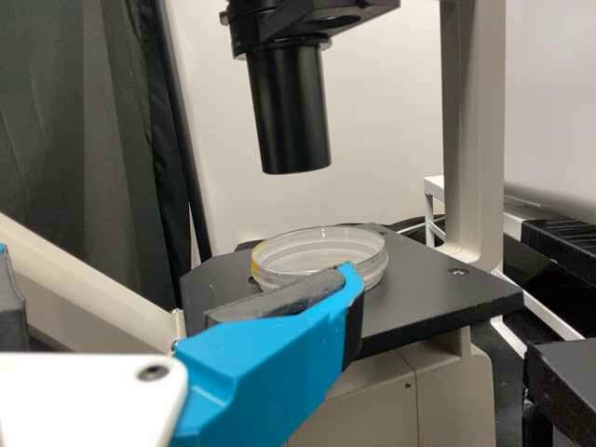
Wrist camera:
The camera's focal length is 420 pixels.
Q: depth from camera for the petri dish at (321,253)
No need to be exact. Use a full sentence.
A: The camera sees the petri dish at (321,253) at a depth of 271 mm.
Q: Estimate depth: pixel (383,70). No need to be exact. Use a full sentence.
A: The depth at pixel (383,70) is 983 mm.
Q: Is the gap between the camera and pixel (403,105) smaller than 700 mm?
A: No
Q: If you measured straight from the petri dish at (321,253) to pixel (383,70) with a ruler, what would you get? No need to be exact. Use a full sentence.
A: distance from the petri dish at (321,253) to pixel (383,70) is roughly 825 mm
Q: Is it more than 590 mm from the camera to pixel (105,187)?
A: Yes
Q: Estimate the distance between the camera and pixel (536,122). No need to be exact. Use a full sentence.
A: The estimated depth of pixel (536,122) from the camera is 389 mm.
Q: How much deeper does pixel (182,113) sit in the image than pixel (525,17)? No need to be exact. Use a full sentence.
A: Measured from the camera, pixel (182,113) sits behind pixel (525,17) by 652 mm.
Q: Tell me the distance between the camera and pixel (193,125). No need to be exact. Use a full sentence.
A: Pixel (193,125) appears at a camera distance of 1056 mm.
